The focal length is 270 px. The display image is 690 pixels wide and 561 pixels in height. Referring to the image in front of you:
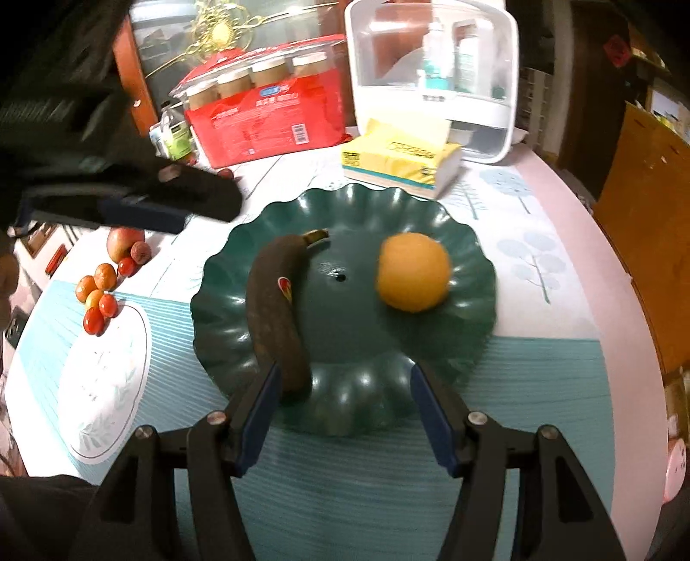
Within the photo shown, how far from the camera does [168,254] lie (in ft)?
0.944

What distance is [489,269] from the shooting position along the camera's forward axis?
17.6 cm

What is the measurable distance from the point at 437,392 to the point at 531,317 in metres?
0.148

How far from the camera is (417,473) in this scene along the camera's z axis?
12.6 centimetres

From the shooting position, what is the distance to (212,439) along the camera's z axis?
63 mm

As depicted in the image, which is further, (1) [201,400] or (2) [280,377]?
(1) [201,400]

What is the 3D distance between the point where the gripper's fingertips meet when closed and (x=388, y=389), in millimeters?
35

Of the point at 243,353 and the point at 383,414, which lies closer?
the point at 383,414

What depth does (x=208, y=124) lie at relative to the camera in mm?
357

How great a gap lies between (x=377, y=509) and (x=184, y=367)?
0.591ft

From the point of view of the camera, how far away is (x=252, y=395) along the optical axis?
8.9 centimetres

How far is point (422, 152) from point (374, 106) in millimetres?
119

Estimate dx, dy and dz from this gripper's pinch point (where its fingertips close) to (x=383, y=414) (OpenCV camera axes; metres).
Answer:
(0.019, 0.027, 0.001)

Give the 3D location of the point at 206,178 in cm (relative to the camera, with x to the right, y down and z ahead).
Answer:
(-5.2, -4.4, 8.1)

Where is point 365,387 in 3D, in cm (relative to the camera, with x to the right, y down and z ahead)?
(1.2, 5.5, 15.3)

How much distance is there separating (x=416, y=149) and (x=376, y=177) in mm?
64

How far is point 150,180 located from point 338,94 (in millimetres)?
435

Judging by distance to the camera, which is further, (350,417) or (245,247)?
(245,247)

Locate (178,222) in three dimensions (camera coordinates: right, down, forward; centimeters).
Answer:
(-9.9, -4.5, 12.9)

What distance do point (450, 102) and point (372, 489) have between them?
429mm

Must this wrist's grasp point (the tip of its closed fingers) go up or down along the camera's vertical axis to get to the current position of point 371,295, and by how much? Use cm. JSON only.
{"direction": "up", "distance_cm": 3.8}

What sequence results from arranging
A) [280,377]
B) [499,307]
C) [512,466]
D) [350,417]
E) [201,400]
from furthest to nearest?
[499,307], [201,400], [350,417], [280,377], [512,466]

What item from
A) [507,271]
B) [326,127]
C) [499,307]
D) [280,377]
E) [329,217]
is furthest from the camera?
[326,127]

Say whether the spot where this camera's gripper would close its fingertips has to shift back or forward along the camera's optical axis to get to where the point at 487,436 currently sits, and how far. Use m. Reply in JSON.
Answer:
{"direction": "back", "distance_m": 0.065}

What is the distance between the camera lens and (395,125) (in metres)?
0.277

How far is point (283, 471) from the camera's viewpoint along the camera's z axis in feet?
0.439

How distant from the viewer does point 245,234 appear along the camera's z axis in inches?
9.65
